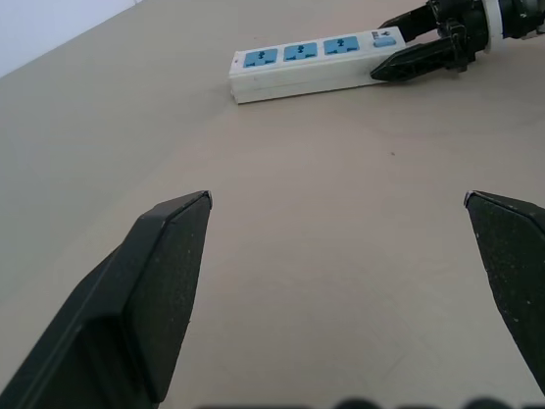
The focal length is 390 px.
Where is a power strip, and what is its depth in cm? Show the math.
Pixel: (338, 62)
Endpoints: (229, 79), (391, 54)
Size in pixels = sqrt((391 - 229)**2 + (79 - 54)**2) = 164 px
Physical size ~ 15.9 cm
Depth = focal length * physical size / size in pixels = 390 * 15.9 / 164 = 37.8 cm
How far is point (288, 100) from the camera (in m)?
0.397
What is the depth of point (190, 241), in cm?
8.6
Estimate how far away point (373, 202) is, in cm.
28.4
